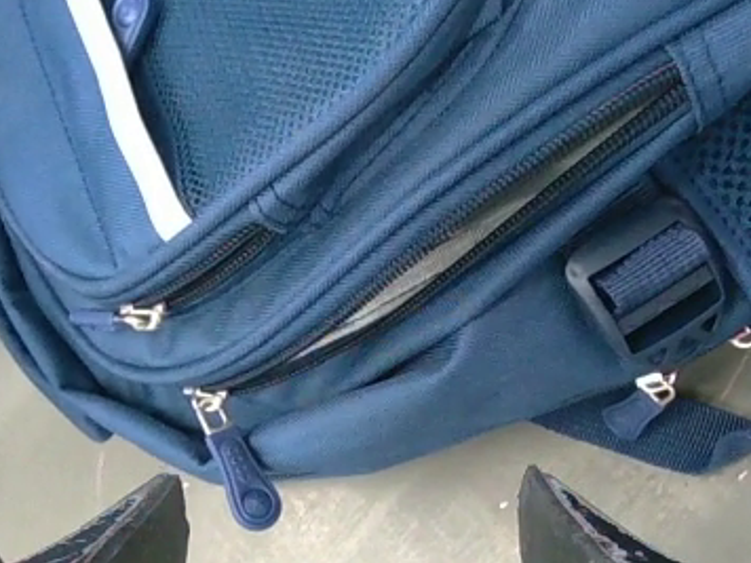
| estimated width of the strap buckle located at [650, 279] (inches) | 1.3 |
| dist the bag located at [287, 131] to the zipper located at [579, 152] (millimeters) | 64 |
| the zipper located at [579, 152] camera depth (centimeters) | 17.8 |
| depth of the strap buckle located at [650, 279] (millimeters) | 189 |
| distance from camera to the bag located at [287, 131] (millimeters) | 181 |
